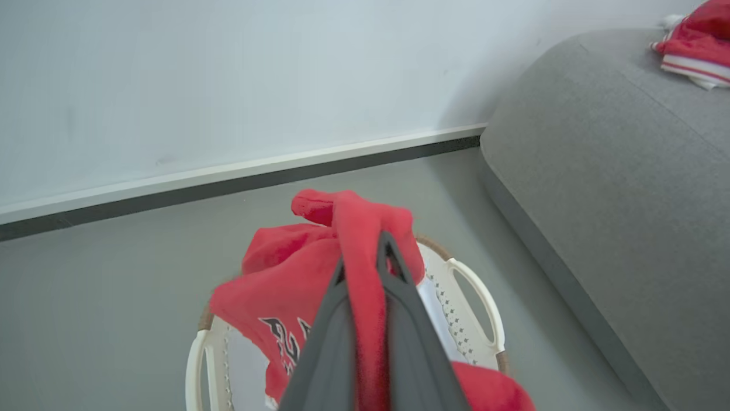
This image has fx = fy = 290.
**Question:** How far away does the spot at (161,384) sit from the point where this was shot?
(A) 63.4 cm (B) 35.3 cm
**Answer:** B

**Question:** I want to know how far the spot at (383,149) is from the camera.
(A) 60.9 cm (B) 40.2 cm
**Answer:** A

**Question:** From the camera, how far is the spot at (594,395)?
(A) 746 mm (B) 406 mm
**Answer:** B

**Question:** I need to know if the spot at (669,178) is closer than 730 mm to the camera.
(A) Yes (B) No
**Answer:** A

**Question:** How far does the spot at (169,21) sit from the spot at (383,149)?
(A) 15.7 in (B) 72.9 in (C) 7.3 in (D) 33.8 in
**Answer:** A

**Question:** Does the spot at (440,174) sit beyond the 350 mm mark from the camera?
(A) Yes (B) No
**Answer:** A

